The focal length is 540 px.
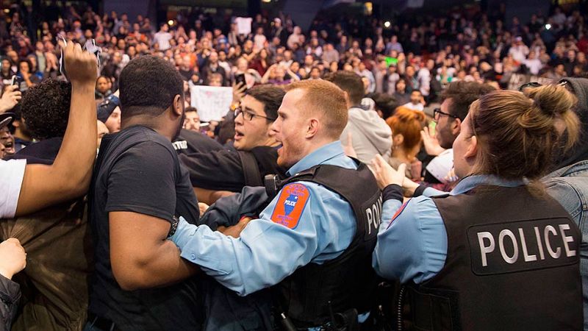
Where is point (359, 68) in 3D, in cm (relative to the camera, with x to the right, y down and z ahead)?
(182, -271, 1522)

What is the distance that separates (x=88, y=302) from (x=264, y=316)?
72 centimetres

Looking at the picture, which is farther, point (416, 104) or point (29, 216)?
point (416, 104)

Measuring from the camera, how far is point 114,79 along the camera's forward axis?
11312 millimetres

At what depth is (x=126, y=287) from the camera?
1.80 metres

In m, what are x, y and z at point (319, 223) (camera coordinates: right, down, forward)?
(0.09, 0.21, 1.97)

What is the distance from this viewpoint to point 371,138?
4.16 m

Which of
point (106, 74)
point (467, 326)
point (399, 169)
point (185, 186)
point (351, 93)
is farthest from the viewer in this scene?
point (106, 74)

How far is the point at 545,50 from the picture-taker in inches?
751

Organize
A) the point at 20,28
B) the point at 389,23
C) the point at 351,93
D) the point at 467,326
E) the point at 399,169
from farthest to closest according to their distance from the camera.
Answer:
the point at 389,23 > the point at 20,28 > the point at 351,93 > the point at 399,169 > the point at 467,326

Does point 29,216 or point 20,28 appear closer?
point 29,216

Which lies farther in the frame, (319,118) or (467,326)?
(319,118)

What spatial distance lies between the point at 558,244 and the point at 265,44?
15.9 metres

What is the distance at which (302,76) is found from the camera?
13812mm

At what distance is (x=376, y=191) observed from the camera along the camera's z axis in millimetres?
2262

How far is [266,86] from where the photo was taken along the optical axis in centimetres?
346

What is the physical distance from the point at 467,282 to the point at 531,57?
59.1ft

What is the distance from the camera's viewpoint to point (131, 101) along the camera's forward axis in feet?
6.99

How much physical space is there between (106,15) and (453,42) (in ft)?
42.8

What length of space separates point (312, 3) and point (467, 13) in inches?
282

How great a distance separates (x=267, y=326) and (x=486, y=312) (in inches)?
31.9

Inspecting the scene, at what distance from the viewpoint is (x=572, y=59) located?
55.0 ft

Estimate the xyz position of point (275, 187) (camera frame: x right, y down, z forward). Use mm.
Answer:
(-74, 89, 2154)
